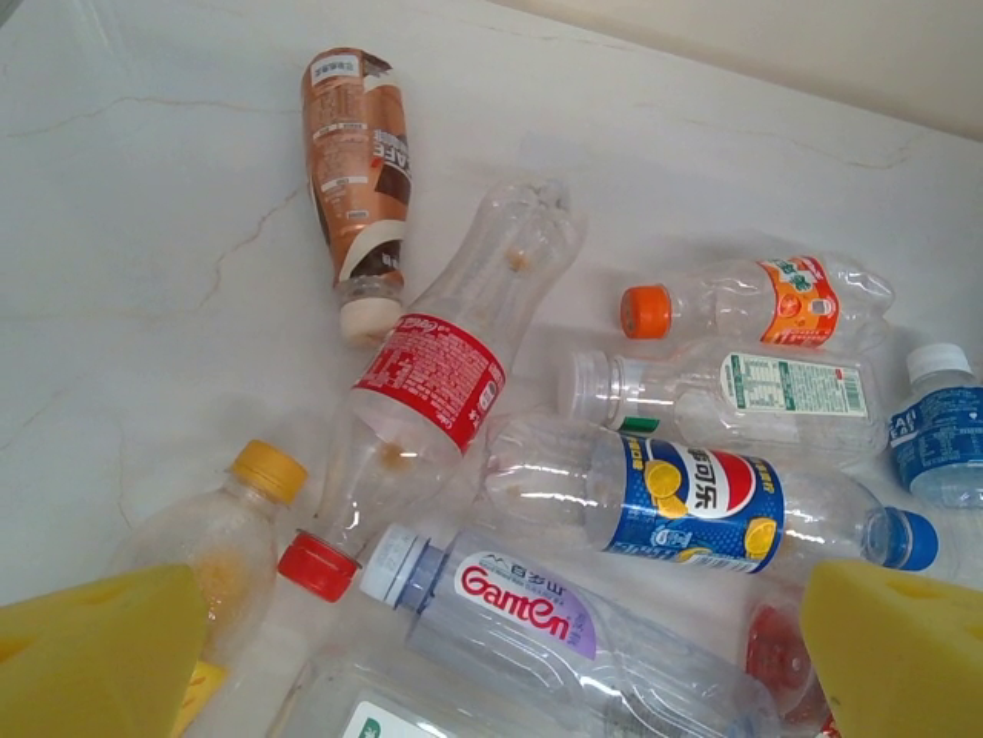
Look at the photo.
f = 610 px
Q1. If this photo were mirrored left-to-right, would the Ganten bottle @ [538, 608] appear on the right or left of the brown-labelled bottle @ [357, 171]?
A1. left

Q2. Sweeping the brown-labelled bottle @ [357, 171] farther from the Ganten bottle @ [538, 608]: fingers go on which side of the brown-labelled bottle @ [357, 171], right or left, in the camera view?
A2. right

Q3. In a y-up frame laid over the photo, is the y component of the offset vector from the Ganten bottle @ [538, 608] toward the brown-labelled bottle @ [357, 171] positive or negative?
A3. positive

